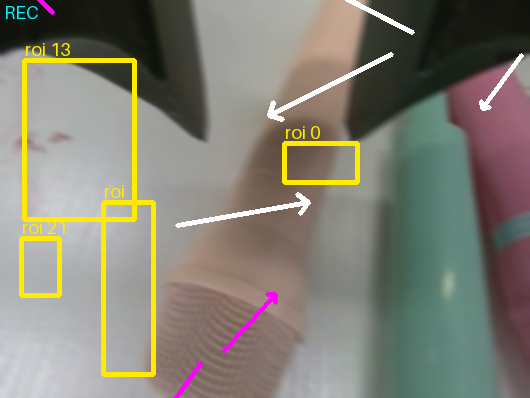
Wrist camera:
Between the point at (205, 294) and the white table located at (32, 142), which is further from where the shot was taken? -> white table located at (32, 142)
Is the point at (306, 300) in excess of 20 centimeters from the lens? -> No
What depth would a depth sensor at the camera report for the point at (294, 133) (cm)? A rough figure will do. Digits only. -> 15
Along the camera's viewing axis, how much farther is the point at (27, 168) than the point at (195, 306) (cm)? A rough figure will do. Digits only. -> 6
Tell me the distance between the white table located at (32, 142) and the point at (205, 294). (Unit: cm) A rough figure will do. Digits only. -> 13
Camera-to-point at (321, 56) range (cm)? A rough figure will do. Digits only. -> 17
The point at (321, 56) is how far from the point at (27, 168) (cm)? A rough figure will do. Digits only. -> 14
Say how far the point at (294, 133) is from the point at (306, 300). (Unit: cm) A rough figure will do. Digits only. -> 7
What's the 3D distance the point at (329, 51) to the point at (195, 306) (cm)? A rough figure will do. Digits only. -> 12
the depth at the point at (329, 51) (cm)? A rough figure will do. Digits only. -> 17
